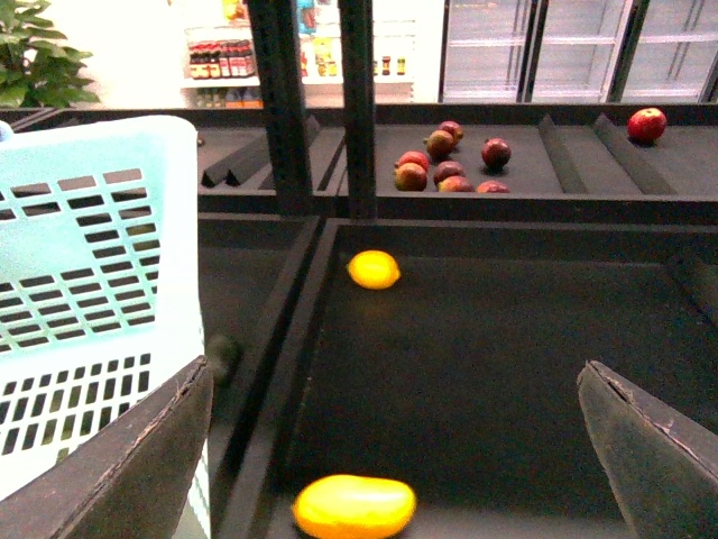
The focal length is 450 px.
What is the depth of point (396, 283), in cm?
80.8
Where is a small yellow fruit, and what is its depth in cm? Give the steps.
Position in the image: (340, 505)
Endpoints: (293, 506), (415, 506)
Apparent size = 415 - 293 = 122 px
Real size ≈ 11.9 cm
Depth = focal length · real size / apparent size = 450 · 11.9 / 122 = 43.9 cm
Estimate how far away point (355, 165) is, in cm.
81.9
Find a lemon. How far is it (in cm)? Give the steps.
Position in the image: (373, 270)
Endpoints: (348, 270), (398, 270)
Apparent size = 398 - 348 = 50 px
Real size ≈ 9.0 cm
Depth = focal length · real size / apparent size = 450 · 9.0 / 50 = 81.0 cm
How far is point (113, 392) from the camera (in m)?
0.370
